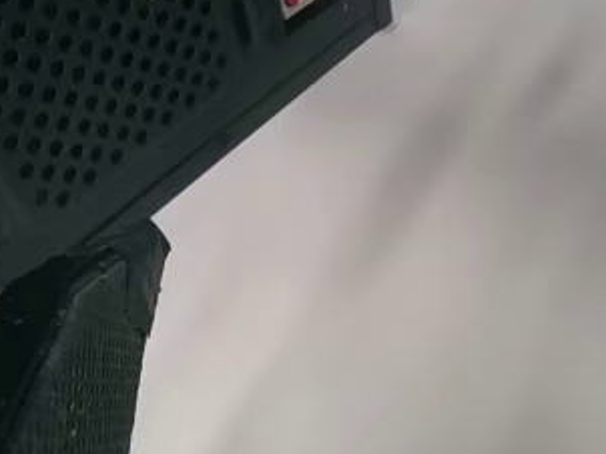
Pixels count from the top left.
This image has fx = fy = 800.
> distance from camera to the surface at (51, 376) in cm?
7.0 centimetres
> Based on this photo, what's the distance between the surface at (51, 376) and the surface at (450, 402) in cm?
15.0 centimetres
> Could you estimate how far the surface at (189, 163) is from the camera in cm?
27.1 centimetres
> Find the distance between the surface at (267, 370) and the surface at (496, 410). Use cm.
6.3 centimetres
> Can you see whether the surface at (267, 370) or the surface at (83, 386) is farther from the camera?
The surface at (267, 370)
